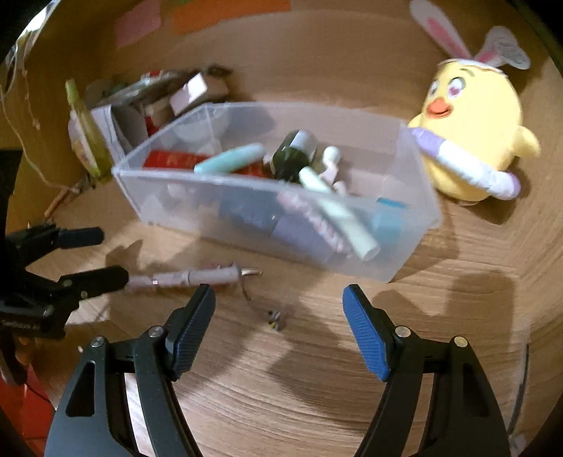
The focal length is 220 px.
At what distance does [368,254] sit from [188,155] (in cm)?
19.2

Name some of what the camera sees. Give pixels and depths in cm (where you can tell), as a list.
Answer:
- red packet (169, 160): 18.9 cm
- mint tube (233, 160): 18.8 cm
- clear plastic bin (159, 197)
- small scrap (277, 317): 14.0 cm
- yellow chick plush (472, 141)
- dark green bottle (292, 155): 20.3 cm

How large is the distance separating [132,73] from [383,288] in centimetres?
58.2

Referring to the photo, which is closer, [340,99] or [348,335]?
[348,335]

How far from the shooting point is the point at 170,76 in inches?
9.67

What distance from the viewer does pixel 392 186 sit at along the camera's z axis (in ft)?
0.687

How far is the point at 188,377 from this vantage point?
0.373 feet

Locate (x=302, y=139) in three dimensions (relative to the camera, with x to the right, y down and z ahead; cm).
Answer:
(2.6, -10.0, 21.6)

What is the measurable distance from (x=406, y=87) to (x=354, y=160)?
0.160 metres

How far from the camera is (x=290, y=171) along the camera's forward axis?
0.201 m

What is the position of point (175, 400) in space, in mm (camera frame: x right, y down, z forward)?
(-30, 49, 45)

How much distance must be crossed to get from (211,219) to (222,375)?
0.115 meters

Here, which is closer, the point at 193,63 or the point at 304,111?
the point at 304,111

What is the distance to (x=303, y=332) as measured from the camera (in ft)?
0.437

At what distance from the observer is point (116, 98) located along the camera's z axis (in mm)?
225

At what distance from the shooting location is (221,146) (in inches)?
11.57

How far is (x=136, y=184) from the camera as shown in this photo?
162 mm

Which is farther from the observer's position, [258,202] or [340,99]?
[340,99]
